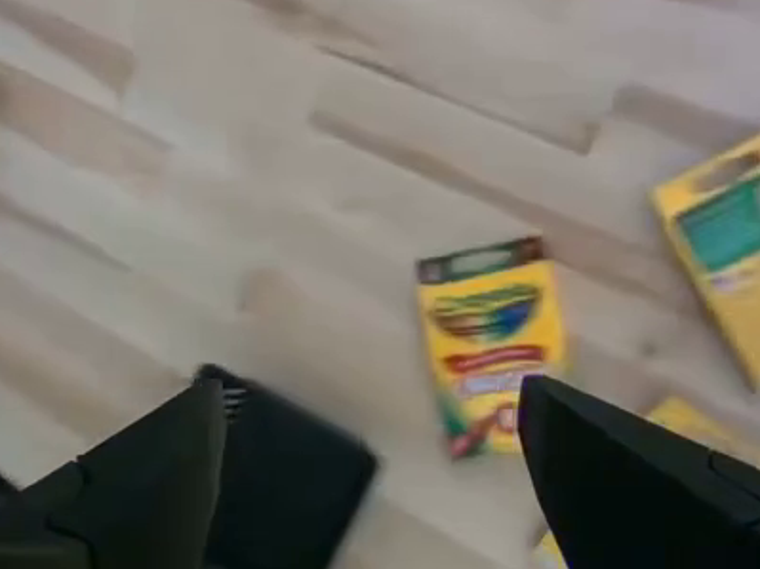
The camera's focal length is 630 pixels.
Would a 60 cm advance of the TCP along its approach vector fall short of the yellow-and-green crayon box at (488, 292)?
A: No
B: Yes
-> A
Would the tool's pointing direction hit within 4 cm of the yellow-and-green crayon box at (488, 292)?
A: No
B: Yes
-> A
